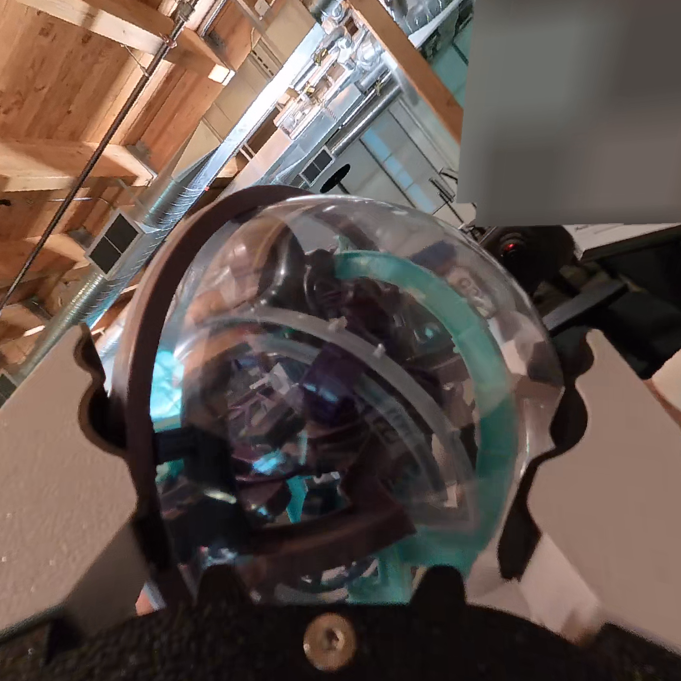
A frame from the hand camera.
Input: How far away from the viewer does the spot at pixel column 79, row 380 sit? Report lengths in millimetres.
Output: 96 mm.
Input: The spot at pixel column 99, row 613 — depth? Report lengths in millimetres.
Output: 60 mm.
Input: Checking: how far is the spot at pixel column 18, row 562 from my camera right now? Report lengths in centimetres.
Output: 6.0 cm.
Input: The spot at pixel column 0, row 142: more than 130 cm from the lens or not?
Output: Yes.
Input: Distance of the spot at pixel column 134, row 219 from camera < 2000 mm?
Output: No.
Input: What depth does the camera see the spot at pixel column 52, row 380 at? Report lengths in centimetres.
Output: 9.6 cm.
